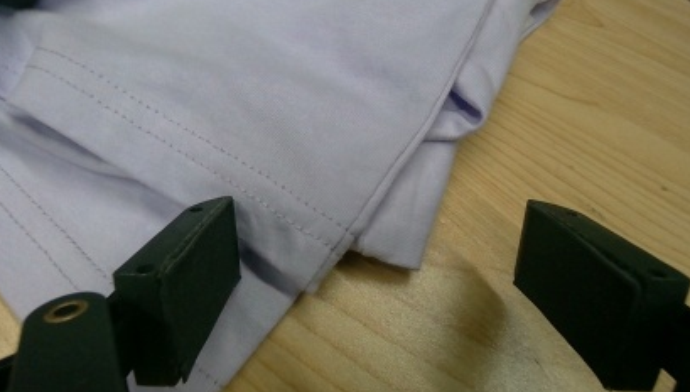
Q: Looking at this photo, what's the depth of point x=375, y=125?
A: 10.5 cm.
Q: Looking at this photo, what's the depth of point x=572, y=360?
A: 10.0 cm.
Q: Looking at this photo, what's the depth of point x=496, y=205?
A: 12.4 cm.
